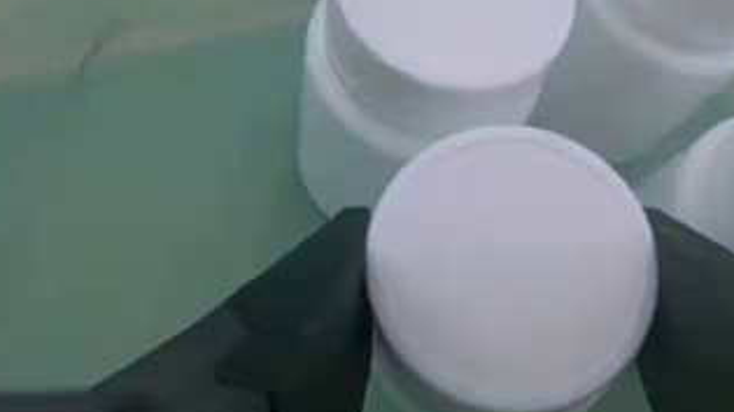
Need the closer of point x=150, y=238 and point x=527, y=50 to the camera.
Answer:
point x=527, y=50
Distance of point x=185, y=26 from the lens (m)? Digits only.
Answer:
0.18
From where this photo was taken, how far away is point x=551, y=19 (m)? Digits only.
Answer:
0.10
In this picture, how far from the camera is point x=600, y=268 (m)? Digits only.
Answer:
0.09
